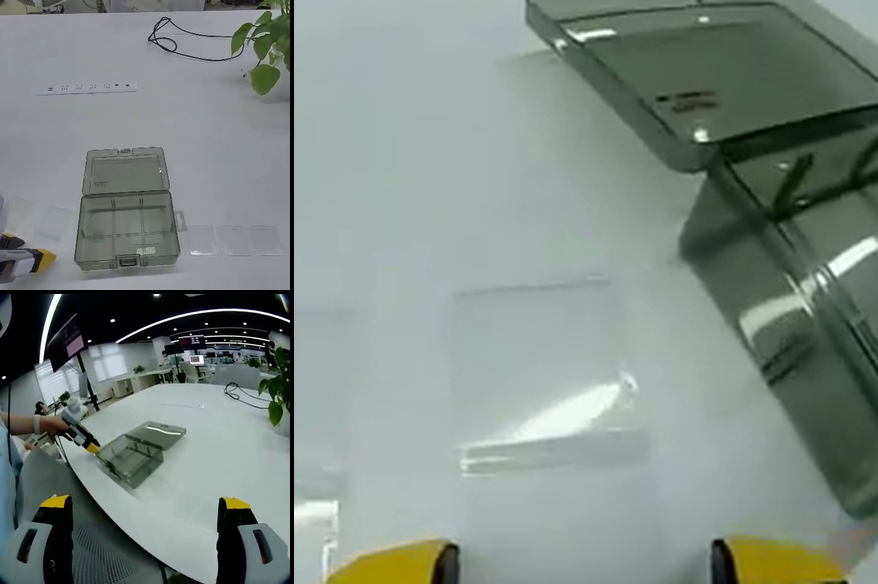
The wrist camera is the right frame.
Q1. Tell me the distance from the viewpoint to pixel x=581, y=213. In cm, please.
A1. About 17.6 centimeters

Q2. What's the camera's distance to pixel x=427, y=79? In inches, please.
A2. About 8.0 inches

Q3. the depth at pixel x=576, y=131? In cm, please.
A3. About 19.7 centimeters

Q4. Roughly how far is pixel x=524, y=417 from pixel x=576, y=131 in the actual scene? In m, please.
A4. About 0.115 meters

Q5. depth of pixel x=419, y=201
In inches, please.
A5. About 6.7 inches

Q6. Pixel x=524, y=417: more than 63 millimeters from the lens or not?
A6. Yes

